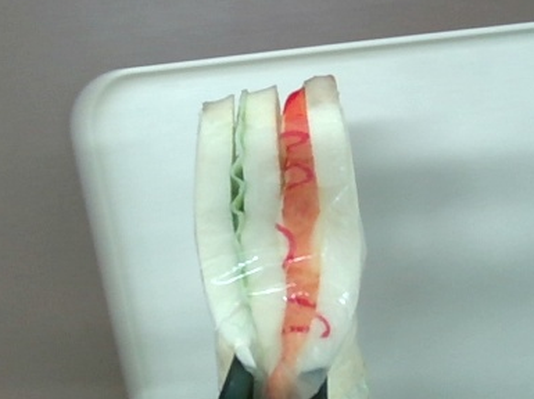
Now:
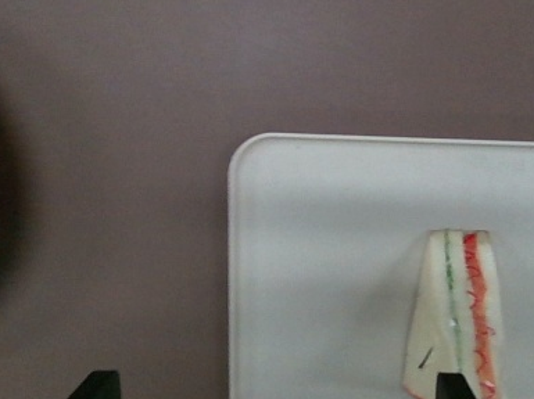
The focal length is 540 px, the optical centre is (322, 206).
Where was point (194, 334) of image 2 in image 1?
[83, 355]
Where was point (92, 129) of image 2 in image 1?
out of view
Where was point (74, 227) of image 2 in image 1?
out of view
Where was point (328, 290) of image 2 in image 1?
hidden
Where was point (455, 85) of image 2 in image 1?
out of view
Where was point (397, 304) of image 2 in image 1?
hidden
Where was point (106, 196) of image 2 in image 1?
out of view
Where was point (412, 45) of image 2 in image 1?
out of view
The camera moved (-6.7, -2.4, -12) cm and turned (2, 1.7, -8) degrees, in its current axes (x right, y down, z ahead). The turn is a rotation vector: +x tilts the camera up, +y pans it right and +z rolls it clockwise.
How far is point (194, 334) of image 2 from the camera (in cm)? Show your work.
In image 1: (83, 355)
Lens distortion: small
Corrected for the turn = (83, 355) rotated by (-2, -1.7, 8) degrees = (41, 341)
Shift in x = 41 − 194 = -153 px
Pixels from centre = 41 − 322 = -281 px
Depth = (focal length × move right − pixels from centre × move ahead) / shift = (540 × (-6.7) − (-281) × (-12)) / (-153) = (-3618 − 3372) / (-153) = -6990 / (-153) = 45.7 cm
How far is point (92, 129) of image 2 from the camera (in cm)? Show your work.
In image 1: out of view, so can't triangulate
Depth by eye ≈ 41.8 cm
